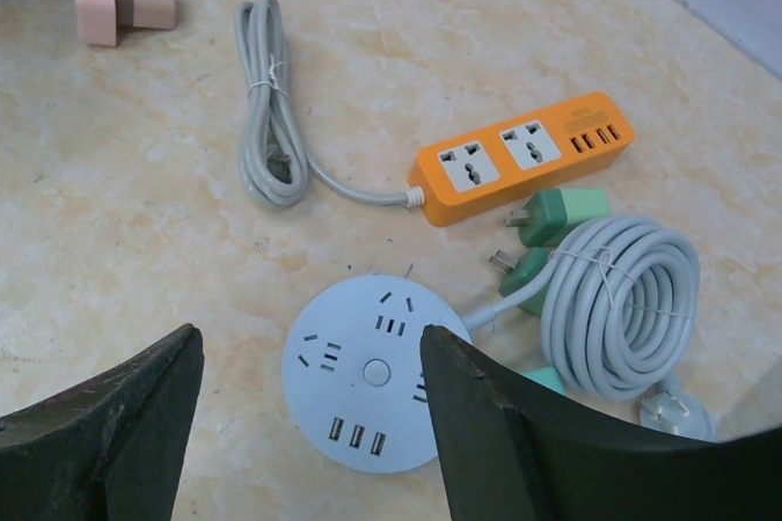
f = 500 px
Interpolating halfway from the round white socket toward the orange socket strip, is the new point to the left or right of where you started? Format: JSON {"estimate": "right"}
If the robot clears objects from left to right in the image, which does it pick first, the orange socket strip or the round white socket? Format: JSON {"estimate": "the round white socket"}
